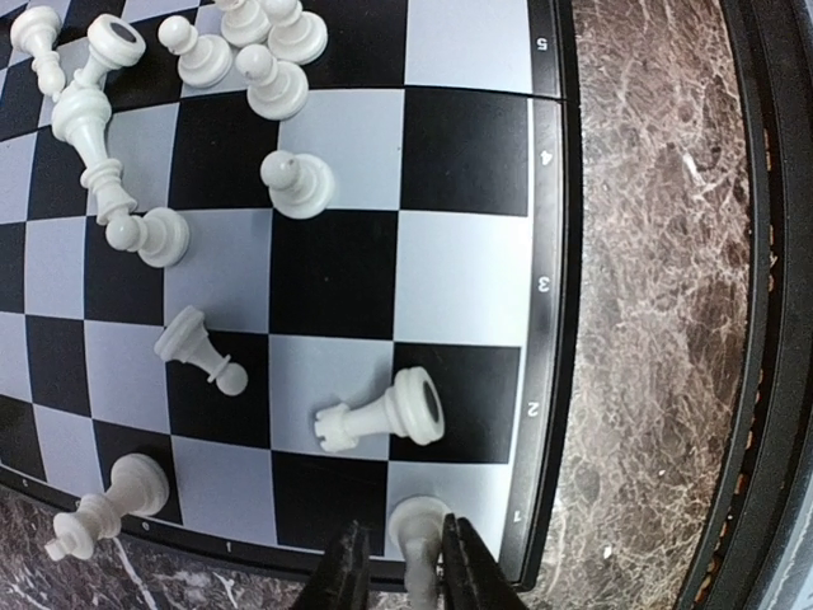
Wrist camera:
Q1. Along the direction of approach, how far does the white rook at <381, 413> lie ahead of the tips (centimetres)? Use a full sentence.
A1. The along-axis distance from the fingertips to the white rook at <381, 413> works out to 1.6 centimeters.

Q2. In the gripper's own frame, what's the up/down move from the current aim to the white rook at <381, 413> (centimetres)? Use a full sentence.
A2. To line the gripper up with the white rook at <381, 413> in its own frame, it must move 2.6 centimeters up.

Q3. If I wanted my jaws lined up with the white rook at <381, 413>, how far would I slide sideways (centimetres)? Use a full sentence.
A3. The lateral move that lines the hand up with the white rook at <381, 413> is 0.6 centimeters to the left.

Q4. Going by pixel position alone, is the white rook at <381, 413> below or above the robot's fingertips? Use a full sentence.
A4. In the picture, the white rook at <381, 413> is above the robot's fingertips.

